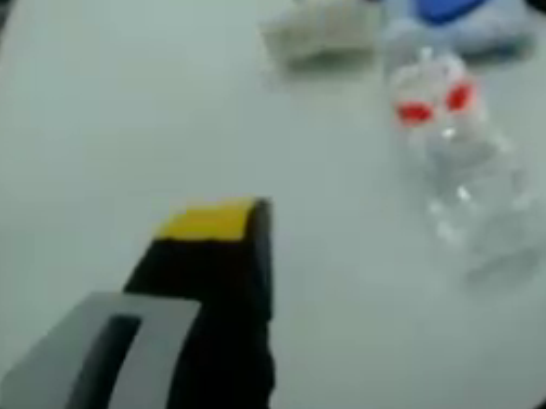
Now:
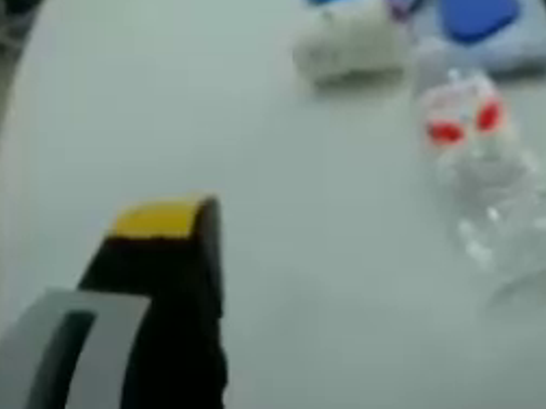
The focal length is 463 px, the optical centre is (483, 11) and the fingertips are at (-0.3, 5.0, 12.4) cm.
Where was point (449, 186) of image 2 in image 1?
[420, 167]
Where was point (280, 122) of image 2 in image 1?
[252, 105]
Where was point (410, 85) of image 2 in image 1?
[381, 65]
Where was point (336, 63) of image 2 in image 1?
[308, 44]
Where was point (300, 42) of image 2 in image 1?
[271, 23]
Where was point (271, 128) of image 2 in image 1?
[244, 112]
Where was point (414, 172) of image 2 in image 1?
[385, 152]
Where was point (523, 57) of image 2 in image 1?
[494, 37]
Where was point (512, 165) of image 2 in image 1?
[483, 145]
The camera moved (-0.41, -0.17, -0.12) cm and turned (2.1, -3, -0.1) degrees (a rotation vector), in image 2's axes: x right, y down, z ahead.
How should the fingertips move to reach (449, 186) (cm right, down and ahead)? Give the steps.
In image 1: (420, 167)
Lens distortion: small
With the camera's turn undone = (420, 167) rotated by (-2.1, 3, 0.1) degrees = (444, 185)
Disparity in x = 444 - 449 = -5 px, too small to triangulate
Estimated depth ≈ 25.4 cm
Right of the camera ≈ -1.9 cm
Down from the camera ≈ 10.1 cm
Offset = (right, down, depth) - fingertips = (-1.9, 10.1, 25.4) - (-0.3, 5.0, 12.4) = (-1.6, 5.1, 13.0) cm
Is that point where the fingertips would close? no
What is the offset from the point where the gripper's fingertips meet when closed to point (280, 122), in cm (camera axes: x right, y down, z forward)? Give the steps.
In image 1: (252, 105)
Lens distortion: too large to triangulate
Estimated depth ≈ 32.2 cm
Right of the camera ≈ -15.5 cm
Down from the camera ≈ 8.5 cm
Offset = (right, down, depth) - fingertips = (-15.5, 8.5, 32.2) - (-0.3, 5.0, 12.4) = (-15.2, 3.5, 19.8) cm
Is that point where the fingertips would close? no
